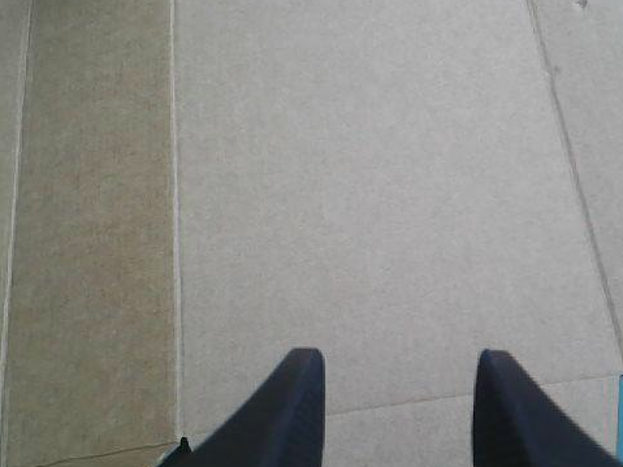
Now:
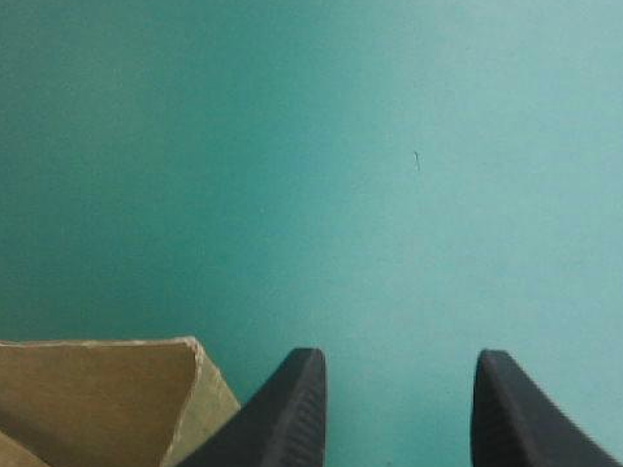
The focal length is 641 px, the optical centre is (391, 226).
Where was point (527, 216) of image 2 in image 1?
[618, 18]
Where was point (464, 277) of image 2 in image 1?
[549, 86]
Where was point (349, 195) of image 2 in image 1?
[412, 14]
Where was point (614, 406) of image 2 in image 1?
out of view
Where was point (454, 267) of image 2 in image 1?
[536, 76]
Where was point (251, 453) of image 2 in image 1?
on the gripper
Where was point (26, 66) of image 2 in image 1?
out of view
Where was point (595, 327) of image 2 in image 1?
out of view
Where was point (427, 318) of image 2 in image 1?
[508, 130]
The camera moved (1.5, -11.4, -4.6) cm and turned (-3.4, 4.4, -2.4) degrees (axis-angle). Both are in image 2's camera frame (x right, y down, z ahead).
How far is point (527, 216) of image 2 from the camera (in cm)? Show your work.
In image 1: (618, 18)
Lens distortion: small
Without the rotation = (618, 18) rotated by (3.4, -4.4, 2.4) degrees = (577, -10)
Disparity in y = -10 - 216 = -226 px
Pixels from centre = -10 - 226 = -236 px
Depth = (focal length · move down - pixels from centre · move ahead) / disparity = (641 · (-11.4) - (-236) · (-4.6)) / (-226) = (-7307.4 - 1085.6) / (-226) = -8393 / (-226) = 37.1 cm
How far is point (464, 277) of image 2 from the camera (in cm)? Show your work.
In image 1: (549, 86)
Lens distortion: small
Without the rotation = (549, 86) rotated by (3.4, -4.4, 2.4) degrees = (506, 54)
Disparity in y = 54 - 277 = -223 px
Pixels from centre = 54 - 226 = -172 px
Depth = (focal length · move down - pixels from centre · move ahead) / disparity = (641 · (-11.4) - (-172) · (-4.6)) / (-223) = (-7307.4 - 791.2) / (-223) = -8098.6 / (-223) = 36.3 cm
